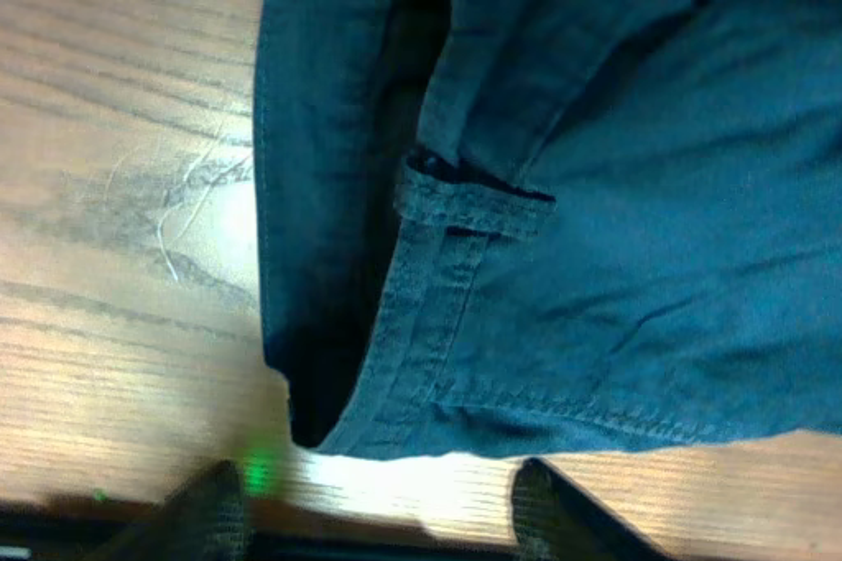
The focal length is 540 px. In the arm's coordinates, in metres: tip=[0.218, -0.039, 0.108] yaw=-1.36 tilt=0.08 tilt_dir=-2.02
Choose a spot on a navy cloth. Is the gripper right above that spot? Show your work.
Navy cloth: at (581, 181)
Going straight down, the gripper lands at: (359, 234)
Gap right in the image: about 0.080 m
Gap up in the image: about 0.021 m
Image right, in the arm's axes = (cos(yaw), sin(yaw)) = (cos(-1.36), sin(-1.36)) = (0.209, -0.978)
Image up, in the arm's axes = (-sin(yaw), cos(yaw)) = (0.978, 0.209)
Move = gap right * image right + gap up * image up = 0.080 * (0.209, -0.978) + 0.021 * (0.978, 0.209) = (0.037, -0.074) m
Target = tip + move = (0.218, -0.039) + (0.037, -0.074) = (0.255, -0.113) m
Distance to move = sqrt(0.037^2 + (-0.074)^2) = 0.083 m
Lined up (within 0.02 m)? 0.083 >= 0.02, so no
